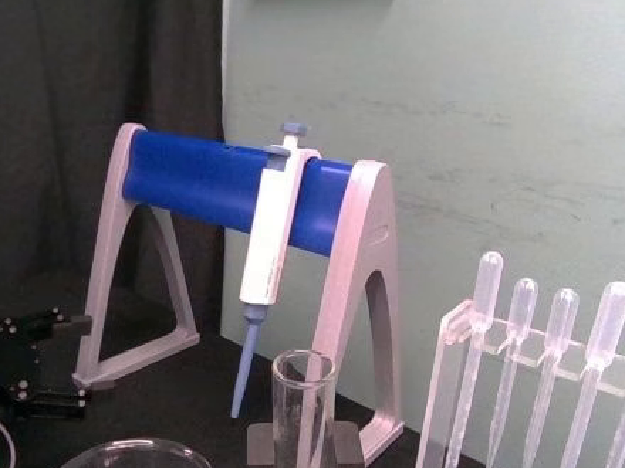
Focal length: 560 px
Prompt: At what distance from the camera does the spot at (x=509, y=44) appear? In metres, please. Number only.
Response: 0.726

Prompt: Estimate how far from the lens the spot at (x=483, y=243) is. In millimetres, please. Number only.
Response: 801

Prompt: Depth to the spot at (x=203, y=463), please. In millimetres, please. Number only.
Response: 321

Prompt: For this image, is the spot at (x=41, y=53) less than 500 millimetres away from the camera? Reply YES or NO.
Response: NO.

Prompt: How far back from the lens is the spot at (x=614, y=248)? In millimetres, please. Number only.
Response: 704

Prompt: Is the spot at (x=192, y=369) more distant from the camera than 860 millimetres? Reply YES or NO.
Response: NO.

